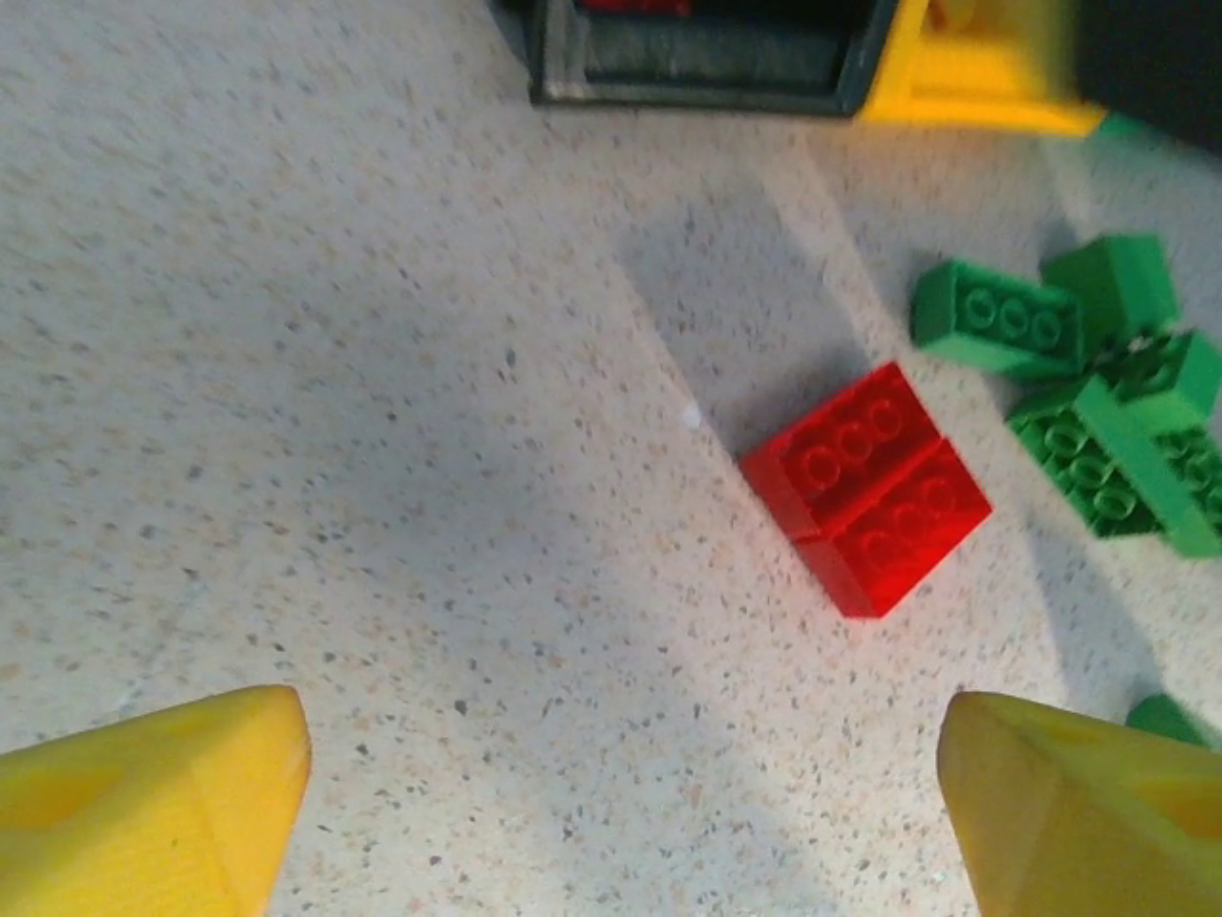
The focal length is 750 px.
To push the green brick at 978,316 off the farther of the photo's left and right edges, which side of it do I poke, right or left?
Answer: Right.
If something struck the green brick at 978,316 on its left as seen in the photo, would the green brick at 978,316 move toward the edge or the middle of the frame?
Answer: The edge.
